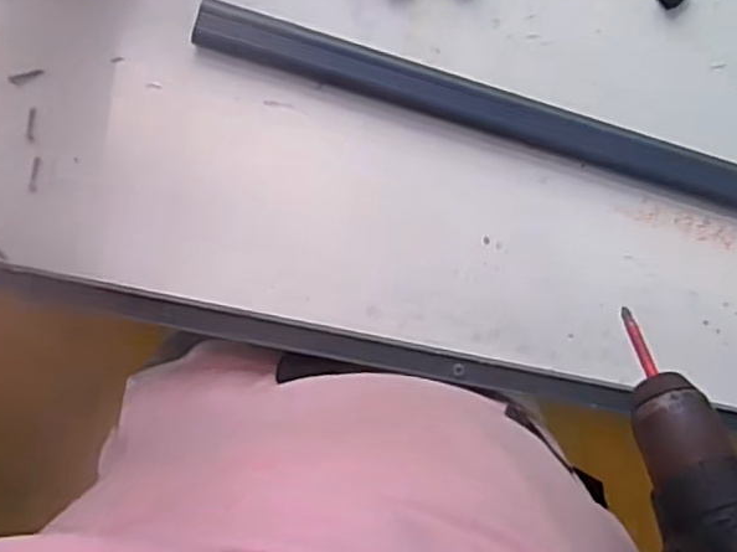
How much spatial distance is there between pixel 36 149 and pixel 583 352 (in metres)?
0.354

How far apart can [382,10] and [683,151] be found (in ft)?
0.704

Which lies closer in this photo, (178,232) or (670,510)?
(670,510)

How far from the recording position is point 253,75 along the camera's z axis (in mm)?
470

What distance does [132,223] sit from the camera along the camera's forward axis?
1.604 feet

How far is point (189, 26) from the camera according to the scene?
1.507ft

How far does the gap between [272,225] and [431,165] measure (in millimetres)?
106

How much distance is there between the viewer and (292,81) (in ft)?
1.543

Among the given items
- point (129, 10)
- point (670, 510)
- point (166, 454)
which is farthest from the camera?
point (129, 10)

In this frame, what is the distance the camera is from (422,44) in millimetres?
472

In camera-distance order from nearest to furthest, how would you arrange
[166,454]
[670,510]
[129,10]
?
[670,510]
[166,454]
[129,10]

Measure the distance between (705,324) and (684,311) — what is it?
0.017 meters

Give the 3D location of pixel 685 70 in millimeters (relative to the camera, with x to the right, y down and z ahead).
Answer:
(207, -134, 479)

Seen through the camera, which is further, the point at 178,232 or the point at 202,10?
the point at 178,232

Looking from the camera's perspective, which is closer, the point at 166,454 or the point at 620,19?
the point at 166,454

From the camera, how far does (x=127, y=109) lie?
18.57 inches

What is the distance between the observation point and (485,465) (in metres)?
0.358

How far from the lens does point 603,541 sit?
378mm

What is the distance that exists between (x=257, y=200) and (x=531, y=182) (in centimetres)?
17.3

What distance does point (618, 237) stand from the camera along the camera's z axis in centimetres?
49.7

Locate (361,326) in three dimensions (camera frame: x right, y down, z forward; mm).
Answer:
(-3, 31, 498)

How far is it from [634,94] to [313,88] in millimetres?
207

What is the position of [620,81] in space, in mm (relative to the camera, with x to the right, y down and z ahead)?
(163, -126, 478)
